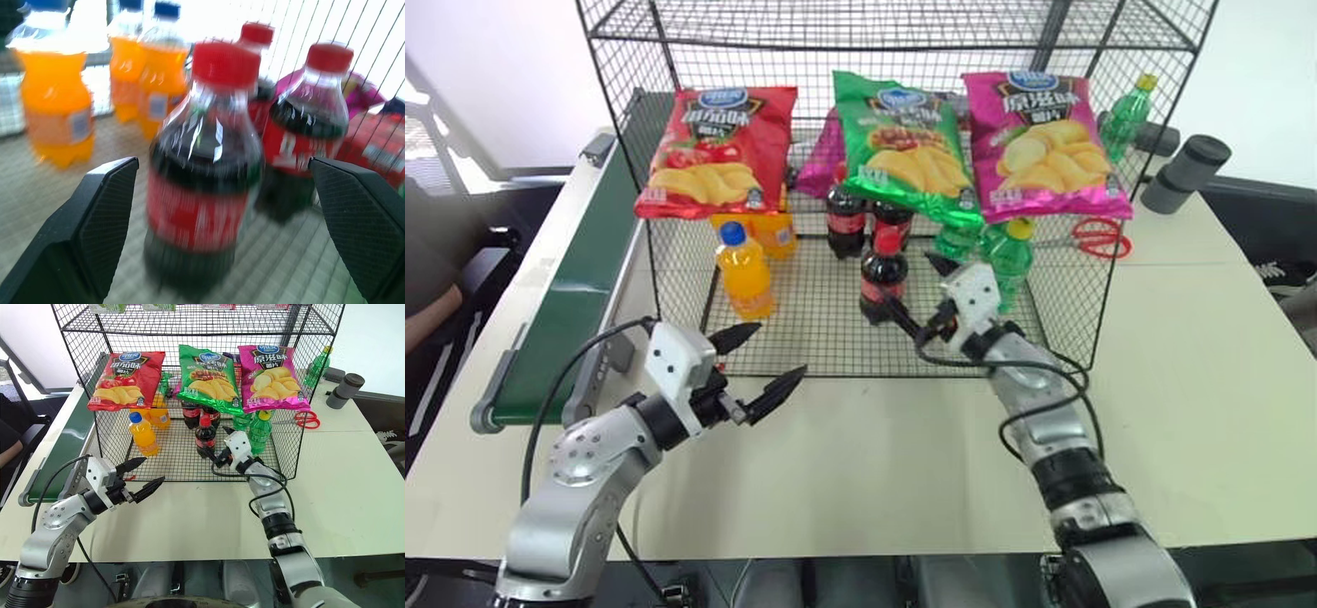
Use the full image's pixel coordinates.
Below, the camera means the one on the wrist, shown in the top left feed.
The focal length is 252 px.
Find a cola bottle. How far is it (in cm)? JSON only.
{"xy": [202, 171], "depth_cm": 11.9}
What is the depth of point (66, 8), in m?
0.219
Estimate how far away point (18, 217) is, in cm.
20.4
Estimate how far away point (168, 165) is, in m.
0.125
